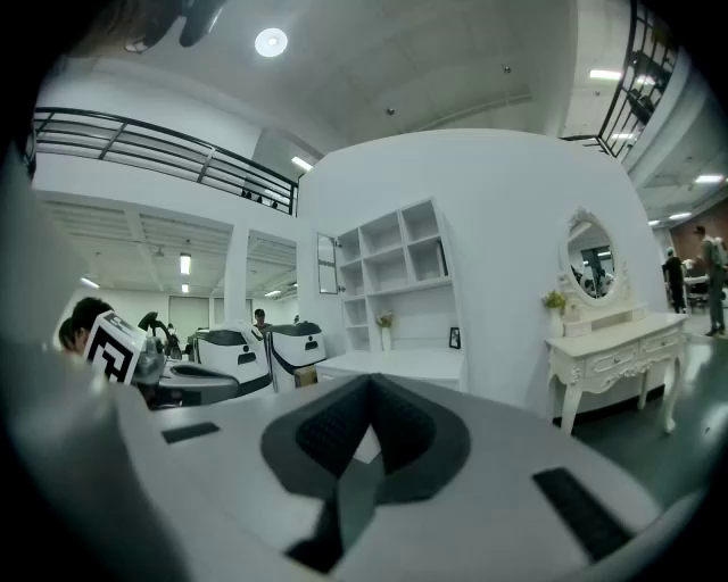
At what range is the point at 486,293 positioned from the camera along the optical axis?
1140mm

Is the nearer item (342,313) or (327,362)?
(327,362)

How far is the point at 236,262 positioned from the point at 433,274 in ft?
7.418

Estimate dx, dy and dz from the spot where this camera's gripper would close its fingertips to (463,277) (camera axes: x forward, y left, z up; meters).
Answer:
(1.137, -0.741, 0.144)

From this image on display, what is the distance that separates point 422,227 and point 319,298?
108.7 cm

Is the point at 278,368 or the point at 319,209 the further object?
the point at 319,209

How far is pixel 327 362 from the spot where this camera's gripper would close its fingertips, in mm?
1326

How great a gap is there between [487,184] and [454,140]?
2.126 feet

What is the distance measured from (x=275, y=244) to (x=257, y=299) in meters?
4.958

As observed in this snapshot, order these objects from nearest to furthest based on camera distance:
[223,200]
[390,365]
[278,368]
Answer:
[390,365] → [278,368] → [223,200]

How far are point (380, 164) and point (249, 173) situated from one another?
216.6cm

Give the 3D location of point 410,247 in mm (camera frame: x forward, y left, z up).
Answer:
(1288, -314, 328)

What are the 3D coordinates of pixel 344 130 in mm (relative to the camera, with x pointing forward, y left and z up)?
(3979, 753, 4735)

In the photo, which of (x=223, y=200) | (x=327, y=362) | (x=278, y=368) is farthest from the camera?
(x=223, y=200)

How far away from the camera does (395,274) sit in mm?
1580

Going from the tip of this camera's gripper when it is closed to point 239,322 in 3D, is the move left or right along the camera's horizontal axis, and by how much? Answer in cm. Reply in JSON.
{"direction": "left", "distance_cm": 109.0}

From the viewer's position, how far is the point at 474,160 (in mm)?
1183

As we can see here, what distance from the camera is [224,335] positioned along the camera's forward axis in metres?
1.031

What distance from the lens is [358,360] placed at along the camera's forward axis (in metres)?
1.241

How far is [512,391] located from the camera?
3.112 feet

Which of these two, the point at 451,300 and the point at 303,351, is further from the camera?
the point at 303,351

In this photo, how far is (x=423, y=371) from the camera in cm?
86.5

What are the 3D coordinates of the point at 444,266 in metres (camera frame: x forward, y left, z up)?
(1.175, -0.539, 0.166)

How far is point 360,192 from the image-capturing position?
191.3 cm

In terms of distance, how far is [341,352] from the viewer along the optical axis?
1926 mm

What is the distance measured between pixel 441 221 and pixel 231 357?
1.839 metres

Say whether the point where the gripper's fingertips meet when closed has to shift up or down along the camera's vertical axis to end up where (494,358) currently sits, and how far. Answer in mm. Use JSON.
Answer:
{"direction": "down", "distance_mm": 462}
